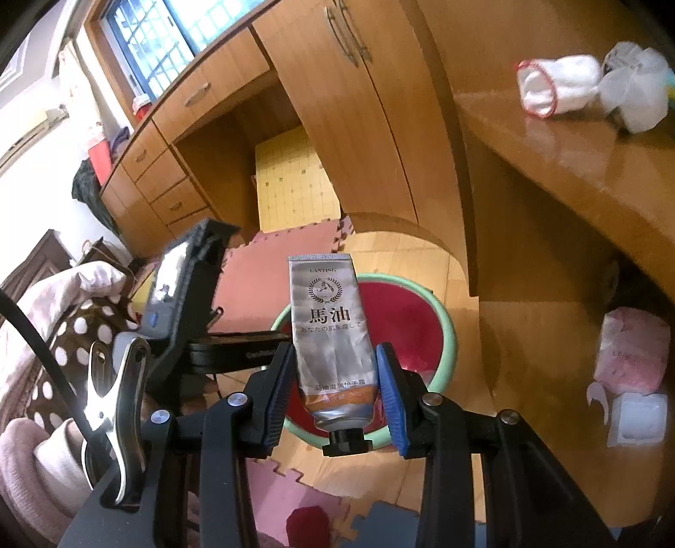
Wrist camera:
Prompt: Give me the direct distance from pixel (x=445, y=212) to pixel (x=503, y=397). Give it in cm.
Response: about 32.6 cm

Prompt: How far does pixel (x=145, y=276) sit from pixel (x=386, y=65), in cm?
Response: about 206.2 cm

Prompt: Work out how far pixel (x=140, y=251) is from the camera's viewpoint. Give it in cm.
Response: about 170.3 cm

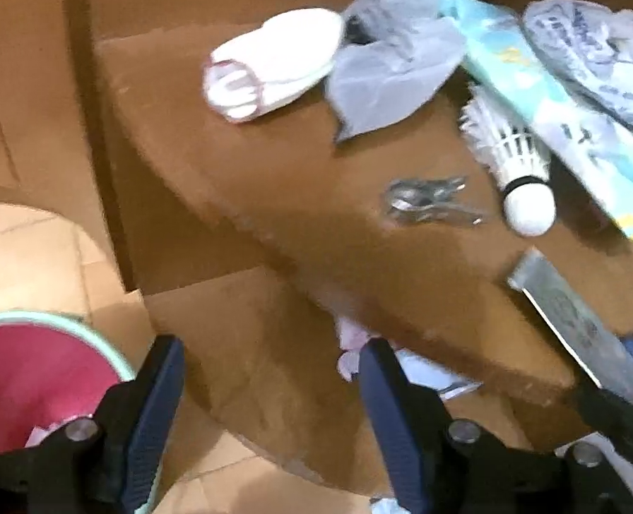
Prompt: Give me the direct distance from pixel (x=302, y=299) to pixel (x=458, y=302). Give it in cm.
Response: about 37.7 cm

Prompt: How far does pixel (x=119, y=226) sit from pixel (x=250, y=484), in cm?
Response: about 35.5 cm

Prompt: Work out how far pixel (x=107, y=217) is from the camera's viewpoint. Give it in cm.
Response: about 37.7 cm

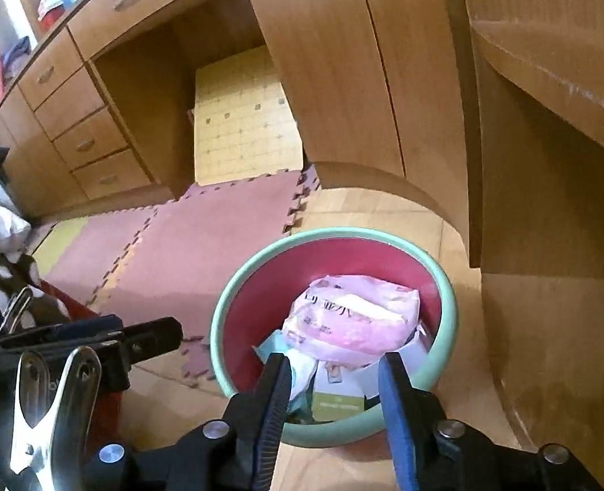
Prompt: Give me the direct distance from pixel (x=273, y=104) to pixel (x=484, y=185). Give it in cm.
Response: about 85.2 cm

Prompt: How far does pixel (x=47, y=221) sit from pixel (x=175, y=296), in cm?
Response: about 167.4 cm

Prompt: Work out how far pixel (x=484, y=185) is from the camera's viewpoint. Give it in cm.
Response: about 35.3 cm

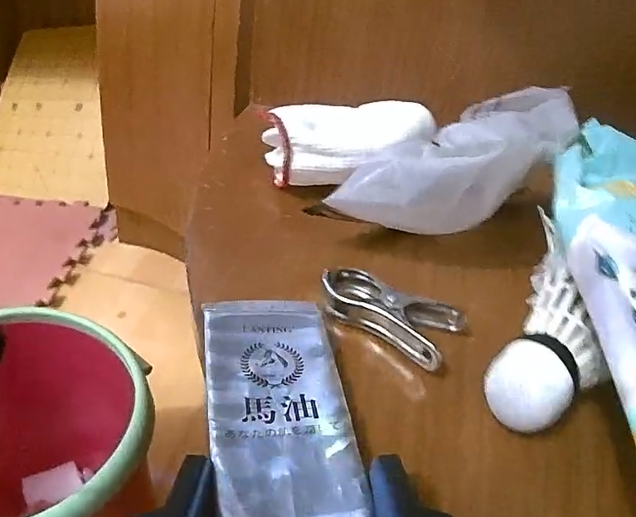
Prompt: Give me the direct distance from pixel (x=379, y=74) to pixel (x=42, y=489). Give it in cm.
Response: about 56.2 cm

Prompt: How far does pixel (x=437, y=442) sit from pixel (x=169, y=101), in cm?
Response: about 65.0 cm

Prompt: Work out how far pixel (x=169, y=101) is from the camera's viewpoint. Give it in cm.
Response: about 67.3 cm

